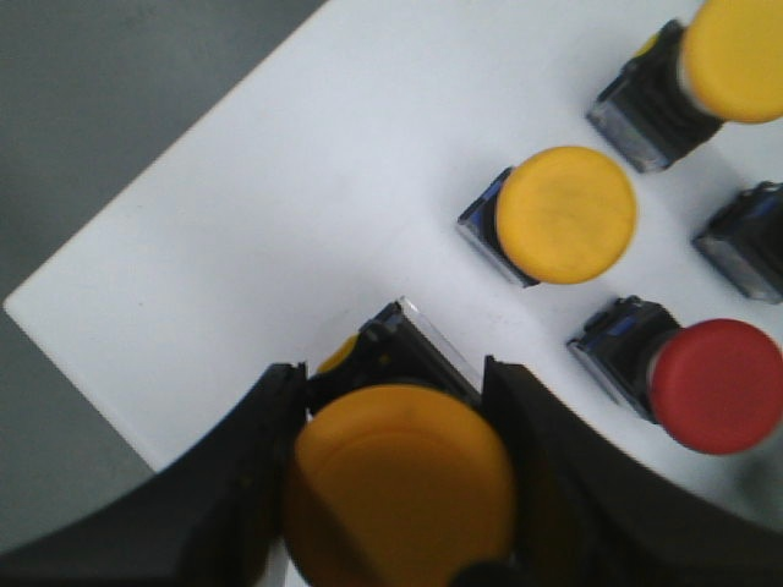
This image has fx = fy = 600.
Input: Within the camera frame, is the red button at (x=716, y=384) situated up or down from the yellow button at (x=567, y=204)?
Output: down
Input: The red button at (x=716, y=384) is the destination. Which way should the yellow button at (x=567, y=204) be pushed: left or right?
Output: right
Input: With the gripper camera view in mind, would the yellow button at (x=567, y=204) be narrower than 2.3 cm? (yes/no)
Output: no
